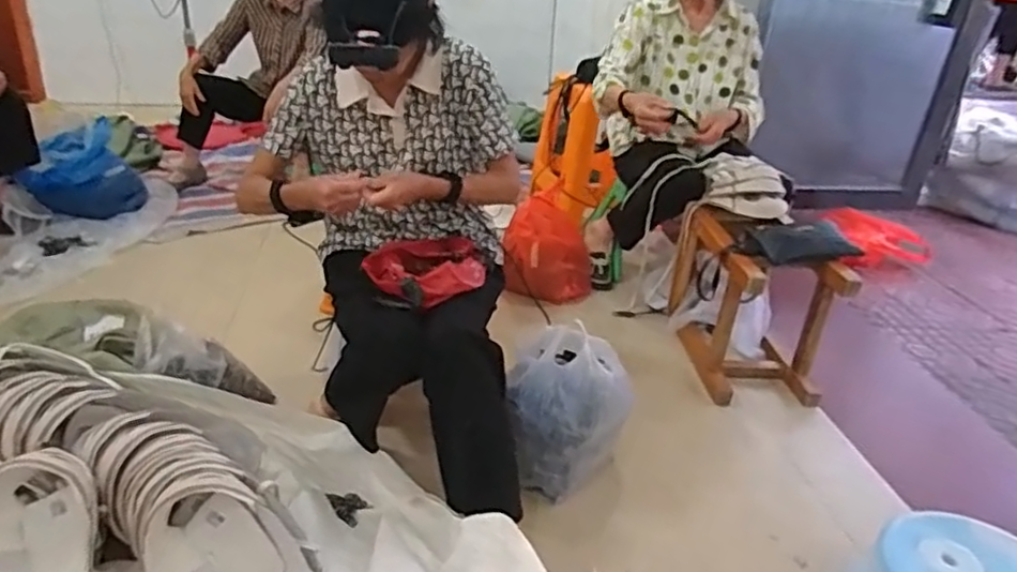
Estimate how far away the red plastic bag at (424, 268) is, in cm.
120.8
